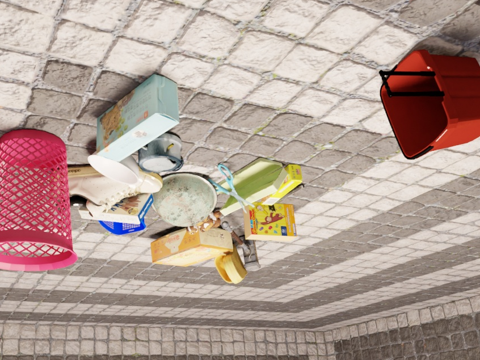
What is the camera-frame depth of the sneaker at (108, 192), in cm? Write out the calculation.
Edge pixels: (67, 178), (162, 187)
Real size across the view: about 20.2 cm
Size in the image = sqrt((162 - 67)^2 + (187 - 178)^2) = 95 px
Focal length: about 520 px
Distance from the camera = focal length * real size / size in the image = 520 * 20.2 / 95 = 110.6 cm
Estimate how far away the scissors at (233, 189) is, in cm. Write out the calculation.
Edge pixels: (217, 164), (252, 206)
Real size across the view: about 12.2 cm
Size in the image = sqrt((252 - 217)^2 + (206 - 164)^2) = 55 px
Distance from the camera = focal length * real size / size in the image = 520 * 12.2 / 55 = 115.3 cm
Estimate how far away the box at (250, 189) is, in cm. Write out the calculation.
Edge pixels: (220, 208), (287, 173)
Real size across the view: about 17.0 cm
Size in the image = sqrt((287 - 220)^2 + (208 - 173)^2) = 76 px
Distance from the camera = focal length * real size / size in the image = 520 * 17.0 / 76 = 116.3 cm
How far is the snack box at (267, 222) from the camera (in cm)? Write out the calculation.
Edge pixels: (244, 222), (295, 222)
Real size across the view: about 13.2 cm
Size in the image = 295 - 244 = 51 px
Distance from the camera = focal length * real size / size in the image = 520 * 13.2 / 51 = 134.6 cm
